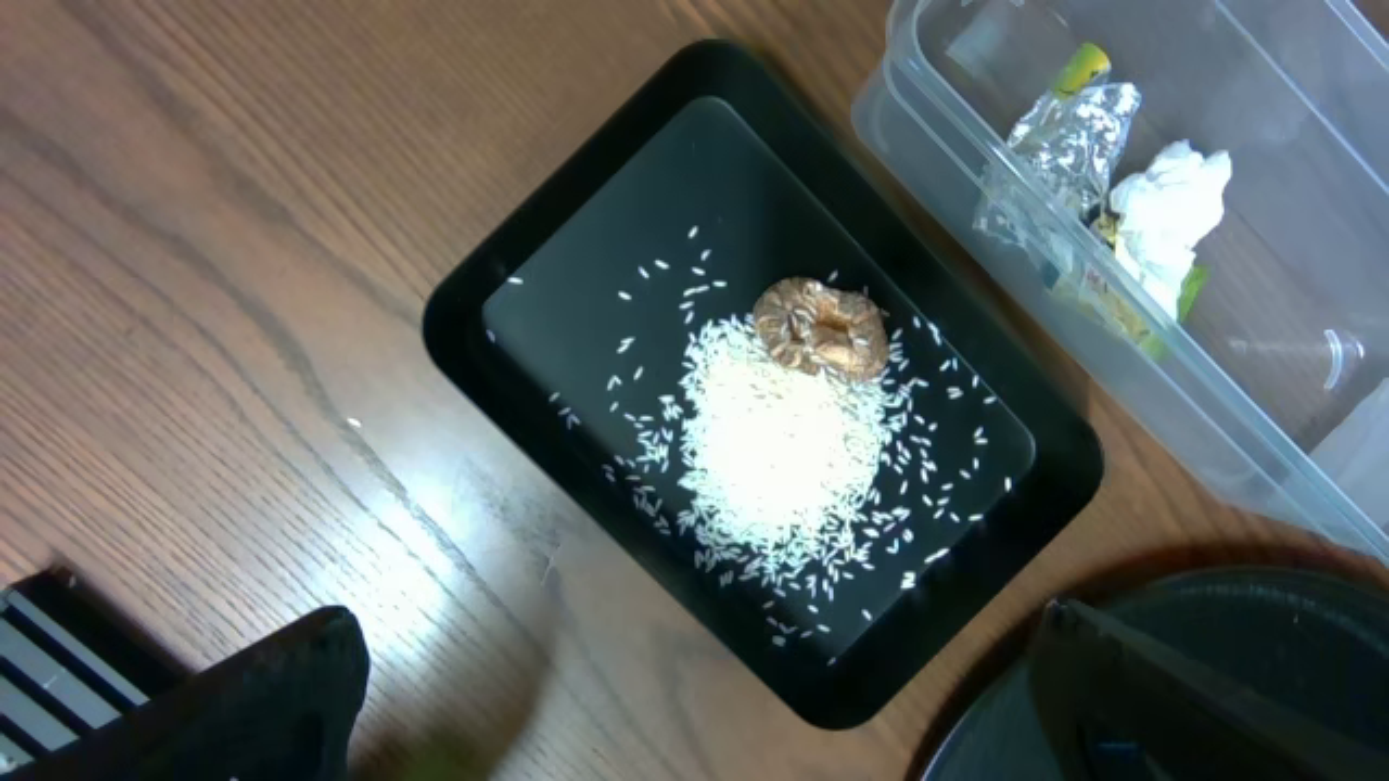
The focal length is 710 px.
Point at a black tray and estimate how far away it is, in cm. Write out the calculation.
Position in the image: (710, 159)
Edge pixels: (555, 171), (986, 602)
Apparent size = √((986 − 555)² + (602 − 171)²) = 610 px
Real size ≈ 28.1 cm
Distance = focal length × real size / apparent size = 710 × 28.1 / 610 = 32.7 cm
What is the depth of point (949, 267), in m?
0.322
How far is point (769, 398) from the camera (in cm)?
33.7
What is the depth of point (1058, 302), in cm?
33.8
